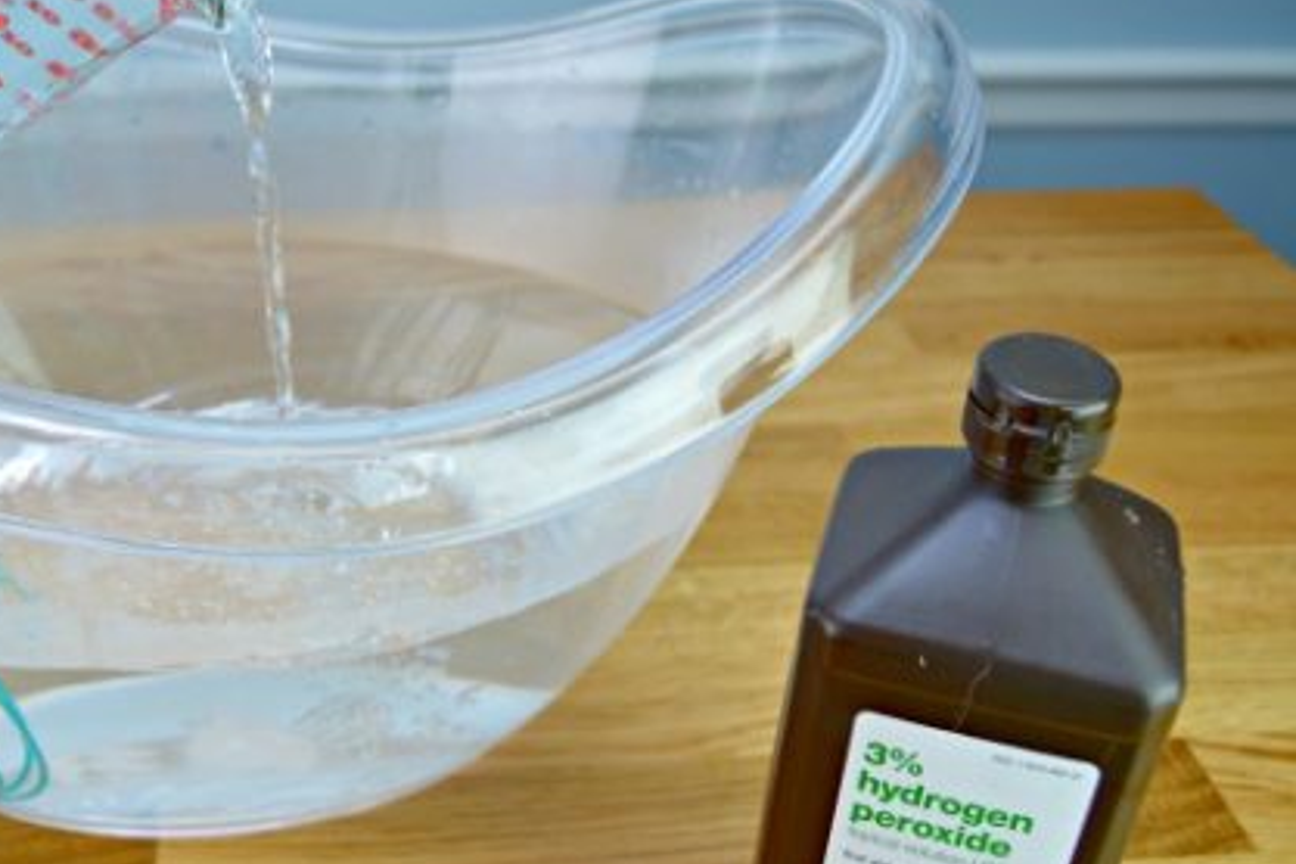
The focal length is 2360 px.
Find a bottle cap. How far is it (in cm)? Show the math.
Position in the image: (1042, 408)
Edge pixels: (977, 461), (1104, 358)
Span in pixels = sqrt((1104 - 977)^2 + (461 - 358)^2) = 164 px
Real span ≈ 3.8 cm
Distance = focal length * real span / span in pixels = 2360 * 3.8 / 164 = 54.7 cm
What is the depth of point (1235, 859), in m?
0.683
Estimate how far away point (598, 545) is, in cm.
63.6
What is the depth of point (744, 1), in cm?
79.8
